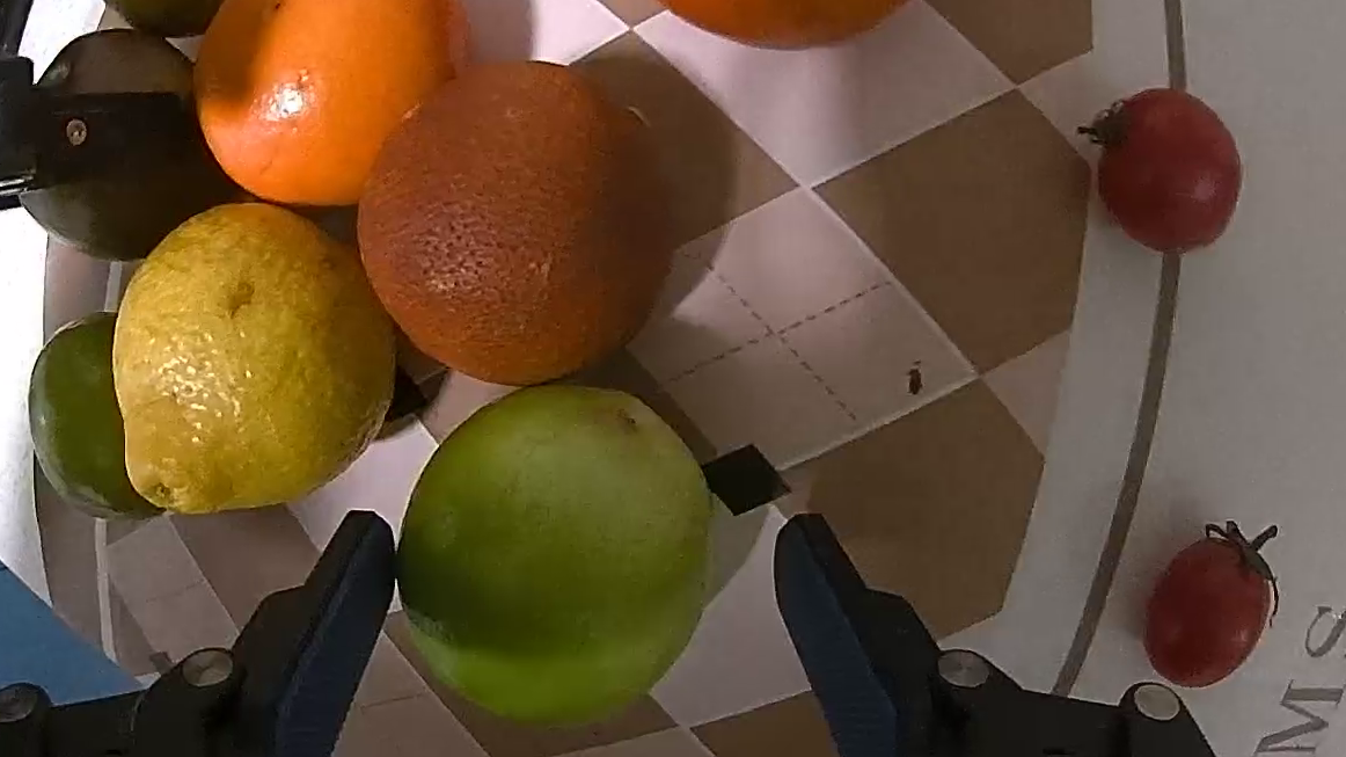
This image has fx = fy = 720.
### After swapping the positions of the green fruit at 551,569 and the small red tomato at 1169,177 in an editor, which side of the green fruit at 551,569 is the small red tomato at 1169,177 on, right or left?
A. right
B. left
B

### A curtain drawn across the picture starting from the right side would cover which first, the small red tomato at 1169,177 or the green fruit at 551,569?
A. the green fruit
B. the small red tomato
B

